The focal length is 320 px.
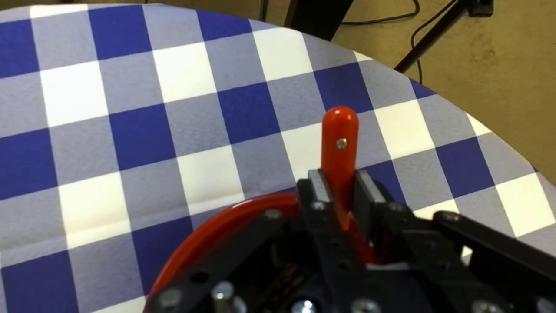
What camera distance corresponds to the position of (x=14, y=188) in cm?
21.7

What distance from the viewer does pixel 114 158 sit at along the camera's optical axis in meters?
0.230

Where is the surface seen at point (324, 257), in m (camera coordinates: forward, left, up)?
(0.092, -0.014, -0.029)

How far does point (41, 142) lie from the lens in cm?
22.6

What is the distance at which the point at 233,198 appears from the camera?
0.236 meters

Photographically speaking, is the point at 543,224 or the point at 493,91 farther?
the point at 493,91

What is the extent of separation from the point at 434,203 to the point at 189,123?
20.4 cm

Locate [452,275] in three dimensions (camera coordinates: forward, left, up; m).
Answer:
(0.086, -0.047, -0.032)

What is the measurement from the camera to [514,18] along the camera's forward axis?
128.0 cm

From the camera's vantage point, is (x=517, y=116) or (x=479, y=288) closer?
(x=479, y=288)

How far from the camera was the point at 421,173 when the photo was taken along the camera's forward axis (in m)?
0.260

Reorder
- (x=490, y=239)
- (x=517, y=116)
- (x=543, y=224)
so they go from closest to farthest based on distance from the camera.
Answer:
(x=490, y=239)
(x=543, y=224)
(x=517, y=116)

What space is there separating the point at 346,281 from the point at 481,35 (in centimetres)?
148.4

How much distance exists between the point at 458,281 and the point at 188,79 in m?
0.223

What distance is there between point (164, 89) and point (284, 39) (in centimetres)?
10.6

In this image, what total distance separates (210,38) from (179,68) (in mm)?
35

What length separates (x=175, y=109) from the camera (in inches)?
9.56

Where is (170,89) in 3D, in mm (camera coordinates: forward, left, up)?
(245, 82, 51)

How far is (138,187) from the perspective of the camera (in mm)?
228

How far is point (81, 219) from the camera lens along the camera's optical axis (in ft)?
0.719

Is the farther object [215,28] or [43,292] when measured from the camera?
[215,28]

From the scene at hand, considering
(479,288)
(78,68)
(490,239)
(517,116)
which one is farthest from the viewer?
(517,116)
